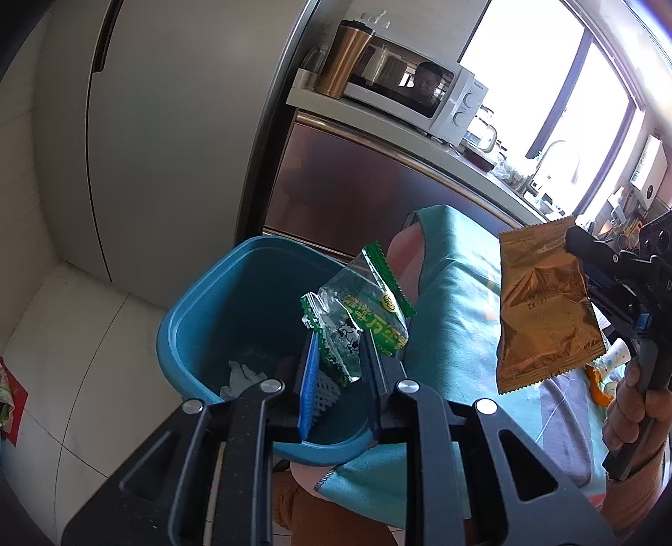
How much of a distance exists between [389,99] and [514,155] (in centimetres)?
78.6

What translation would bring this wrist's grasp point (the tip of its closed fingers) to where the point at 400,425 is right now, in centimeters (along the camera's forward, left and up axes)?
(-6.7, -1.8, -0.9)

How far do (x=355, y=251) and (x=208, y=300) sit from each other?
1.738 ft

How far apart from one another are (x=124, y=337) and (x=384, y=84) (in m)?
1.182

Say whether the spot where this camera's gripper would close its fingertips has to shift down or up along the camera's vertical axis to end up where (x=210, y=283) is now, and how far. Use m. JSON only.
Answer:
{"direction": "up", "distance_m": 0.024}

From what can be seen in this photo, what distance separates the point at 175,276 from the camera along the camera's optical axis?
0.674 metres

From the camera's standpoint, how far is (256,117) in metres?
0.400

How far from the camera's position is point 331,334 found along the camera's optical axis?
0.127 meters

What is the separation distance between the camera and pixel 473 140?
857 mm

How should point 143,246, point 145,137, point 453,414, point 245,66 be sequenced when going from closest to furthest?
point 453,414 → point 245,66 → point 145,137 → point 143,246

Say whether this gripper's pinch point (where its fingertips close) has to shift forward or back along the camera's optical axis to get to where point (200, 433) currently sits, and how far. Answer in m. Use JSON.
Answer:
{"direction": "back", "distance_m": 0.076}

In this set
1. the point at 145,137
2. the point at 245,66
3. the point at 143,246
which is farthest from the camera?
the point at 143,246

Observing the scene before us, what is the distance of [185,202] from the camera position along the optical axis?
515mm

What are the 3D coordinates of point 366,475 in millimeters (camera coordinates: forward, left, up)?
(131, -19, -134)

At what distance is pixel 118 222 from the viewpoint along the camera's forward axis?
1.778ft

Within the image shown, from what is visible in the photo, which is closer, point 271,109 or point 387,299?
point 387,299

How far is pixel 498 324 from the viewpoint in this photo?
0.239 meters

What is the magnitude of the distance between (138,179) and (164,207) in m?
0.107

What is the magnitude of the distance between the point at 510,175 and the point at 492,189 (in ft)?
1.988

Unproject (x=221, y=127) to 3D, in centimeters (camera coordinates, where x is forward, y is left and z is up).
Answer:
(40.7, 22.7, 28.2)

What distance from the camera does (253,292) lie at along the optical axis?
30.5cm

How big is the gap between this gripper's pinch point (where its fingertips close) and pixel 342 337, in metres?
0.005

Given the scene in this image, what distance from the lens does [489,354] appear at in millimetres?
199

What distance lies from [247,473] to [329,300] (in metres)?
0.107

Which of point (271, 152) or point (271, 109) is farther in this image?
point (271, 152)

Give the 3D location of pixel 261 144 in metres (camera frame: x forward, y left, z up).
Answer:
(0.474, 0.161, 0.266)

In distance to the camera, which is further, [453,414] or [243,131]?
[243,131]
